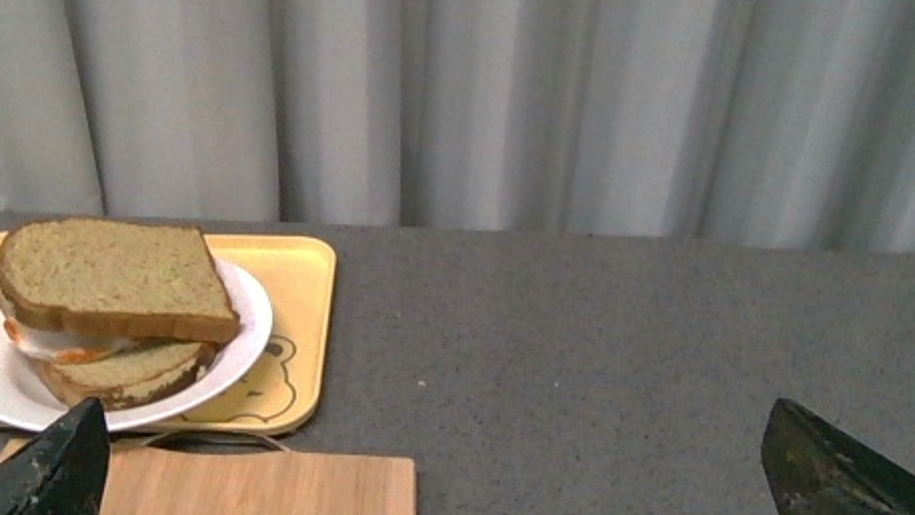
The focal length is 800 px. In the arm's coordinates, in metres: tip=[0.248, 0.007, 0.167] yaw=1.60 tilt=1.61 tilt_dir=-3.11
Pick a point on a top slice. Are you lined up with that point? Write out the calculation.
Top slice: pixel (83, 275)
Spot straight below the gripper: below the picture
Offset right in the picture ≈ -0.185 m
Offset up in the picture ≈ 0.350 m
Picture right, in the arm's axes = (cos(yaw), sin(yaw)) = (cos(1.60), sin(1.60)) = (-0.029, 1.000)
Picture up, in the arm's axes = (-sin(yaw), cos(yaw)) = (-1.000, -0.029)
Move = offset right * picture right + offset up * picture up = -0.185 * (-0.029, 1.000) + 0.350 * (-1.000, -0.029) = (-0.345, -0.195) m
Goal = tip + move = (0.248, 0.007) + (-0.345, -0.195) = (-0.097, -0.188) m
Distance to move = sqrt((-0.345)^2 + (-0.195)^2) = 0.396 m
Lined up (within 0.02 m)? 0.396 >= 0.02, so no
